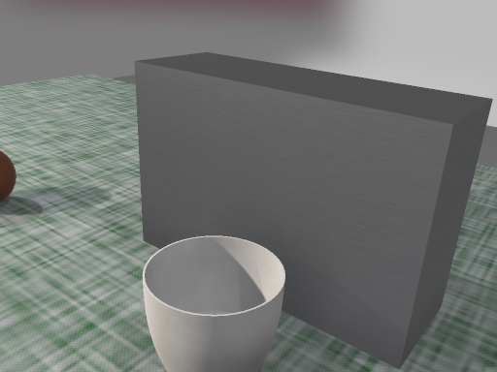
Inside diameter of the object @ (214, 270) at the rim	7.5cm
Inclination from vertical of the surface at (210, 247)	1 deg
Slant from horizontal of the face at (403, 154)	90 deg
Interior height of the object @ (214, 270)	5.1cm
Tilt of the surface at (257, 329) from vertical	3 deg
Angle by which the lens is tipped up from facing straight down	67 deg
